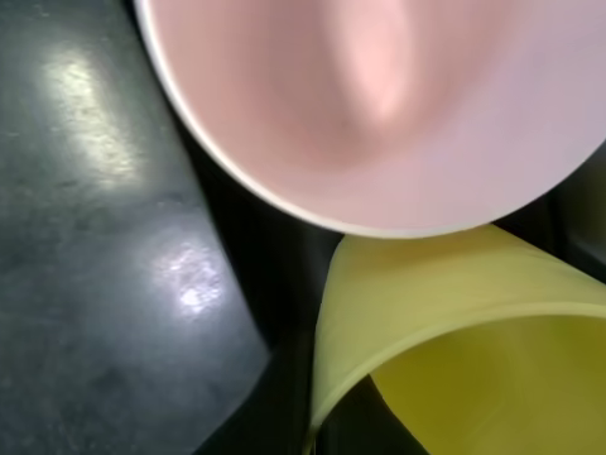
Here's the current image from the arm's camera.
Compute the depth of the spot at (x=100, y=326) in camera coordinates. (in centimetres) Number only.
15.4
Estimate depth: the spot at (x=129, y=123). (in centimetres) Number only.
13.7
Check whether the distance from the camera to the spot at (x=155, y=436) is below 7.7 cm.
No.
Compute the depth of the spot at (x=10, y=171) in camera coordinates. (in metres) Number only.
0.137
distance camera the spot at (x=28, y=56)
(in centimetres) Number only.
12.9
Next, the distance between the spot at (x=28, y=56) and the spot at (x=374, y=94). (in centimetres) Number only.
11.2
